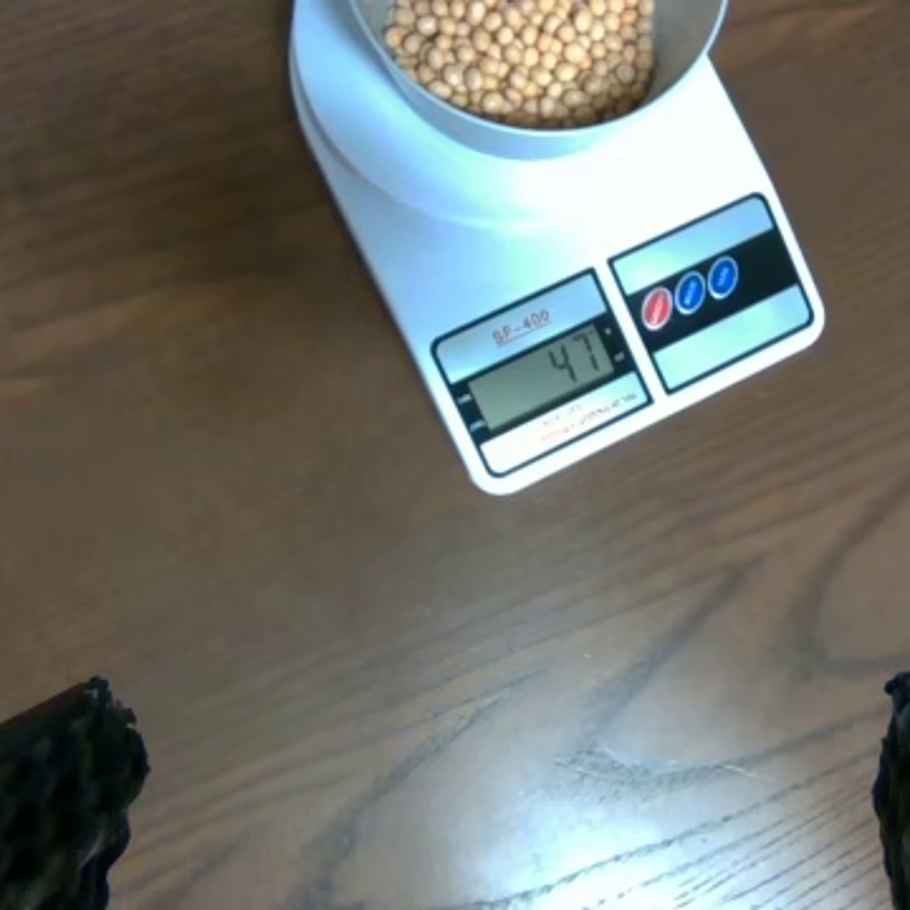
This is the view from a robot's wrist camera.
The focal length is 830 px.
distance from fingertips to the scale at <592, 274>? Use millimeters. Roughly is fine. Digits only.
233
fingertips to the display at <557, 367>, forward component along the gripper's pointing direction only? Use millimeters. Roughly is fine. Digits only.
215
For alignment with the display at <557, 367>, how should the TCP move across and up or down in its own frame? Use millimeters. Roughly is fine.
14 to the right; 33 down
